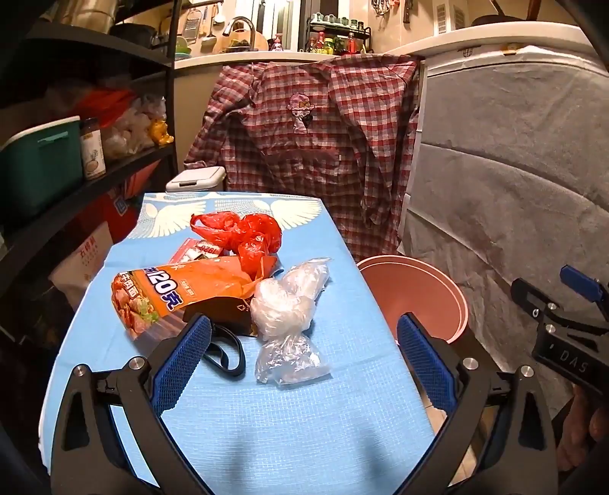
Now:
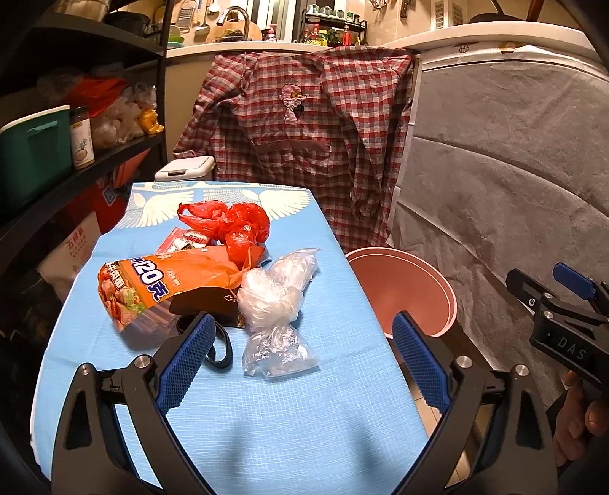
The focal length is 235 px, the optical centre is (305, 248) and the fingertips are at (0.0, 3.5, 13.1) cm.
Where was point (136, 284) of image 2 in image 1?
[150, 293]
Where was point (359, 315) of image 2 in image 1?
[370, 323]
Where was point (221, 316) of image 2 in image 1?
[234, 325]
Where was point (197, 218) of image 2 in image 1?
[210, 229]
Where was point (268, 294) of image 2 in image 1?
[281, 303]
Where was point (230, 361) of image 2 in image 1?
[243, 369]
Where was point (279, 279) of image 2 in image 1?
[291, 289]
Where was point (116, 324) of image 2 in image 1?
[129, 332]
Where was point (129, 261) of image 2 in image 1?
[143, 270]
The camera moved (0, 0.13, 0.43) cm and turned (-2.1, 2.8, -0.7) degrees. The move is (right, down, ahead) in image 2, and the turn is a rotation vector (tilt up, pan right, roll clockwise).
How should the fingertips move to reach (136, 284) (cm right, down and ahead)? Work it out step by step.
Same point in image 1: (150, 293)
Lens distortion: too large to triangulate
Depth: about 18.8 cm
Right of the camera: about -16.8 cm
Down from the camera: about 3.6 cm
From the fingertips = (right, down, depth) - fingertips = (-16.8, 3.6, 18.8) - (0.0, 3.5, 13.1) = (-16.8, 0.1, 5.7) cm
Between the fingers? no
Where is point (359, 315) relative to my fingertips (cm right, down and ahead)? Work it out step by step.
Same point in image 1: (370, 323)
Lens distortion: small
With the camera's turn undone = (370, 323) rotated by (2.1, -2.8, 0.7) degrees = (356, 313)
Shift in x = 356 - 359 = -3 px, too small to triangulate
Depth: about 27.3 cm
Right of the camera: about 6.6 cm
Down from the camera: about 8.2 cm
From the fingertips = (right, down, depth) - fingertips = (6.6, 8.2, 27.3) - (0.0, 3.5, 13.1) = (6.6, 4.7, 14.2) cm
Between the fingers? no
